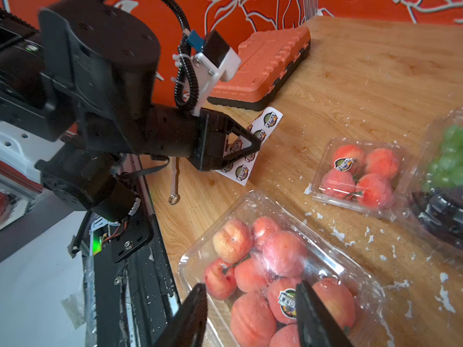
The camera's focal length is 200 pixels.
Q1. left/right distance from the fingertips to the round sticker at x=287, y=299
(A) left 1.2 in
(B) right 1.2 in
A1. (B)

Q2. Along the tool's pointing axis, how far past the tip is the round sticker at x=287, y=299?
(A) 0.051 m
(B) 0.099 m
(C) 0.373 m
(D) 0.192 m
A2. (A)

